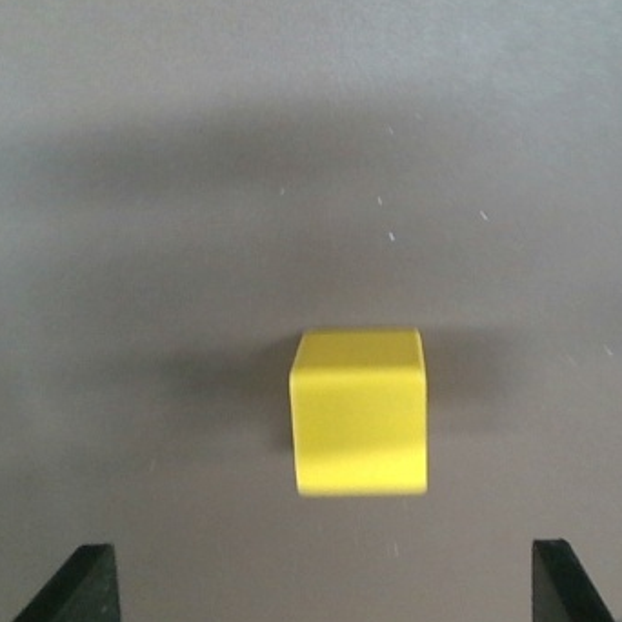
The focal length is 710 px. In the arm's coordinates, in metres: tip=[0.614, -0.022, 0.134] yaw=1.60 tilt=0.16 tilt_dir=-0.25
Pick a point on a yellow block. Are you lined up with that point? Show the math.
Yellow block: pixel (357, 379)
Spot straight below the gripper: (351, 394)
Gap right in the image ≈ 0.002 m
Gap up in the image ≈ 0.005 m
Image right, in the arm's axes = (cos(yaw), sin(yaw)) = (cos(1.60), sin(1.60)) = (-0.029, 1.000)
Image up, in the arm's axes = (-sin(yaw), cos(yaw)) = (-1.000, -0.029)
Move = gap right * image right + gap up * image up = 0.002 * (-0.029, 1.000) + 0.005 * (-1.000, -0.029) = (-0.005, 0.002) m
Goal = tip + move = (0.614, -0.022) + (-0.005, 0.002) = (0.609, -0.020) m
Length of the move = sqrt((-0.005)^2 + 0.002^2) = 0.005 m
Lined up (within 0.02 m)? 0.005 < 0.02, so yes
